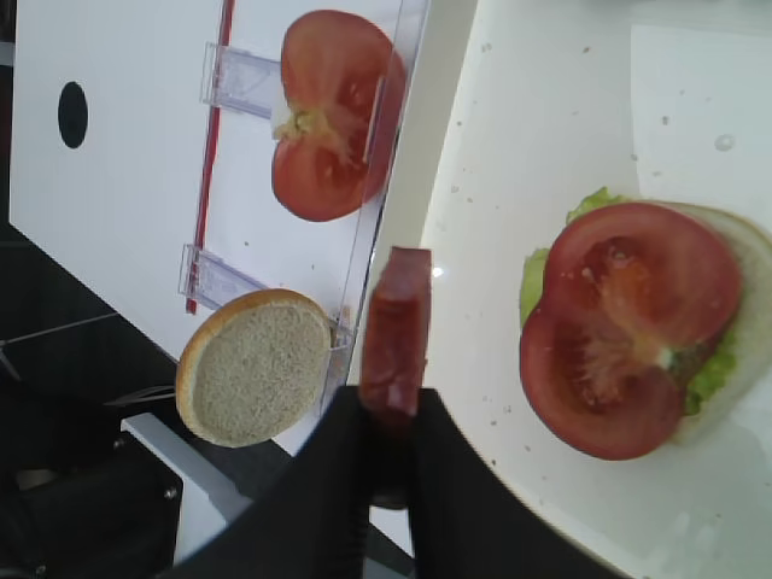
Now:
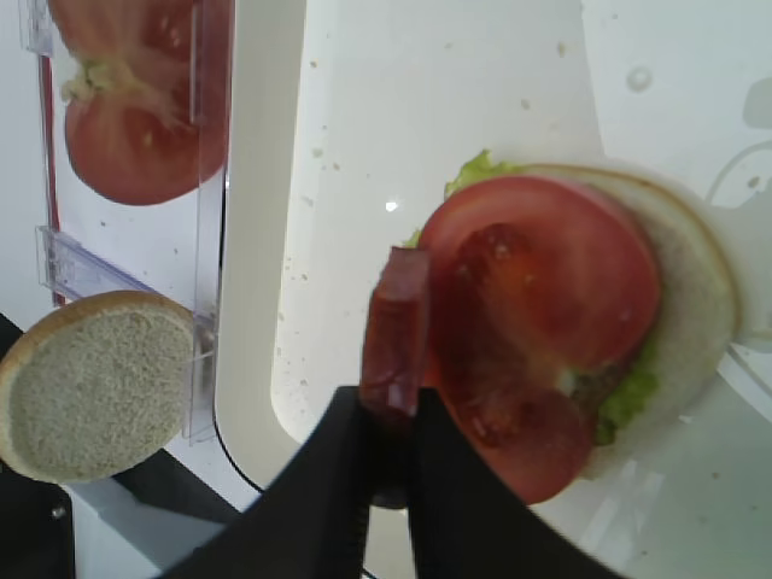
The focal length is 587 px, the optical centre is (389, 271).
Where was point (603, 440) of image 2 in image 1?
[690, 411]
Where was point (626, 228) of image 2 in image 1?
[718, 241]
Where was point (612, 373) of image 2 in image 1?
[700, 353]
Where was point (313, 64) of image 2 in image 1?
[458, 123]
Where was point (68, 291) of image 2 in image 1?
[204, 298]
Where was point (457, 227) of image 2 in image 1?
[584, 239]
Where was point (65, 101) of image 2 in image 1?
[277, 140]
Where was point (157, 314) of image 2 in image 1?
[306, 310]
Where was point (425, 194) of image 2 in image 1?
[545, 222]
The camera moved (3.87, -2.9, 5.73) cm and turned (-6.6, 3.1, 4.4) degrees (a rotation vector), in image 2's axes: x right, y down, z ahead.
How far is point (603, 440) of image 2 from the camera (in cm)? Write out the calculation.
Same point in image 1: (690, 411)
Lens distortion: small
Corrected for the turn = (690, 411) rotated by (6.6, -3.1, -4.4) degrees = (653, 317)
Disparity in y = 317 - 440 = -123 px
Pixels from centre = 317 - 271 = 46 px
Depth = (focal length · move down - pixels from centre · move ahead) / disparity = (587 · (-2.9) - 46 · 5.73) / (-123) = (-1702.3 - 263.58) / (-123) = -1965.88 / (-123) = 16.0 cm
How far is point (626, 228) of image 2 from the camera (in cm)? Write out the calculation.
Same point in image 1: (718, 241)
Lens distortion: small
Corrected for the turn = (718, 241) rotated by (6.6, -3.1, -4.4) degrees = (676, 151)
Disparity in y = 151 - 228 = -77 px
Pixels from centre = 151 - 271 = -120 px
Depth = (focal length · move down - pixels from centre · move ahead) / disparity = (587 · (-2.9) - (-120) · 5.73) / (-77) = (-1702.3 - (-687.6)) / (-77) = -1014.7 / (-77) = 13.2 cm
